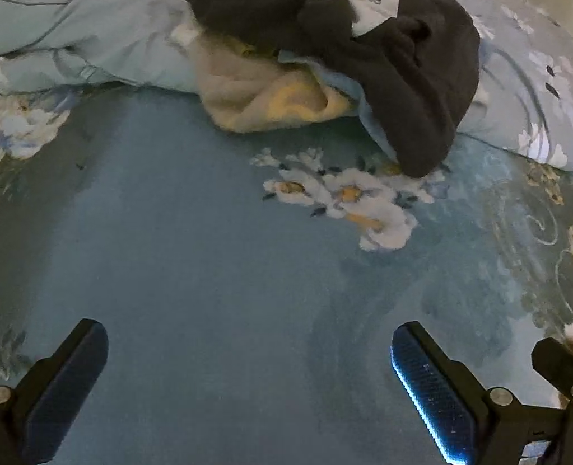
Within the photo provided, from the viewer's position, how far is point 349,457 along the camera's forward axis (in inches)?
9.16

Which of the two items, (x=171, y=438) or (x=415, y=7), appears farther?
(x=415, y=7)

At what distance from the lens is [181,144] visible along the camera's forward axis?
376 millimetres

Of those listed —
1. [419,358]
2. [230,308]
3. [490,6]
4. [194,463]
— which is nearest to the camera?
[419,358]

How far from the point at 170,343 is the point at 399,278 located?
0.220 metres

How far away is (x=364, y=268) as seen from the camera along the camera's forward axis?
1.065ft

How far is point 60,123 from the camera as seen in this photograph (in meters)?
0.376

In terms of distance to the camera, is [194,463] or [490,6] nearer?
[194,463]

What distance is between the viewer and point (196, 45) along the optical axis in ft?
1.205

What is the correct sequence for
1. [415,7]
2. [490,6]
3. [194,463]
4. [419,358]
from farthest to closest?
1. [490,6]
2. [415,7]
3. [194,463]
4. [419,358]

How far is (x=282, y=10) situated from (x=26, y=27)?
38.8 cm

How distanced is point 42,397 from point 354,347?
10.18 inches

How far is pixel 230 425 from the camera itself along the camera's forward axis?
0.783ft

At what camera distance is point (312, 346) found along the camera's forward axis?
0.282 meters

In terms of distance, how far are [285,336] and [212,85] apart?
290 millimetres

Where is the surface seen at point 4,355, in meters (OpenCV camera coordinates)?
(-0.267, 0.127, 0.232)

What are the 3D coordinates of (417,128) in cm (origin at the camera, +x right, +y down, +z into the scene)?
(15.0, -11.3, 35.1)

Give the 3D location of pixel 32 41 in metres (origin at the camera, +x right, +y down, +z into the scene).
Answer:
(-0.375, -0.288, 0.347)

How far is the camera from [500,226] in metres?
0.366

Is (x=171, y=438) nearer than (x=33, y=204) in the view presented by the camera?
Yes

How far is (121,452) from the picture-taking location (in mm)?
211

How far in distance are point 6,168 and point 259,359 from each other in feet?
1.294

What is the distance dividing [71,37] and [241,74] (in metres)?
0.262
